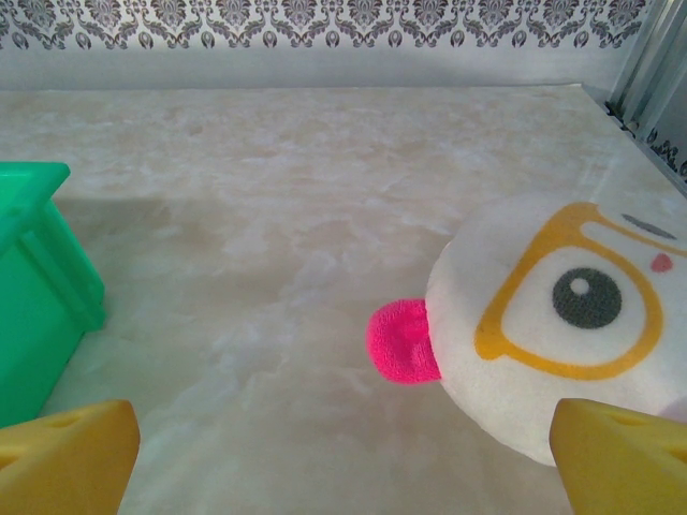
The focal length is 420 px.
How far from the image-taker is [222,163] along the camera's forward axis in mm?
327

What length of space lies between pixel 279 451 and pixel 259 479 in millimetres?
13

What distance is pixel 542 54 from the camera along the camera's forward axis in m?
0.41

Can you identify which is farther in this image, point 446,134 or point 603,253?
point 446,134

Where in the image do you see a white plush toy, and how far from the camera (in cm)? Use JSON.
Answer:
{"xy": [558, 323], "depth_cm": 13.5}

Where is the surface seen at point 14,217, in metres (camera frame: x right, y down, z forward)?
(-0.128, -0.017, 0.162)

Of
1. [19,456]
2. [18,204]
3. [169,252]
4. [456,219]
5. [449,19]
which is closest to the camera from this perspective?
[19,456]

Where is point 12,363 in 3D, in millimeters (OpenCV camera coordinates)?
(-132, 40, 166)

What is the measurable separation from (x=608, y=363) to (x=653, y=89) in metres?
0.41

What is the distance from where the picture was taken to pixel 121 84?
42.8 cm

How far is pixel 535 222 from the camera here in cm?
15.8

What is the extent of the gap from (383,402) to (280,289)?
0.09 meters

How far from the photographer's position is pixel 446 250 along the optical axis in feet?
0.59

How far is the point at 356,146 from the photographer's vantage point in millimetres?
344

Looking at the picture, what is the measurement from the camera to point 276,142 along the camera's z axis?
0.35 metres

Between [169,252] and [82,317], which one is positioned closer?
[82,317]

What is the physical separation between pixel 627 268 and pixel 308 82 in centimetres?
36.9

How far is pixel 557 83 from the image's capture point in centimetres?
43.3
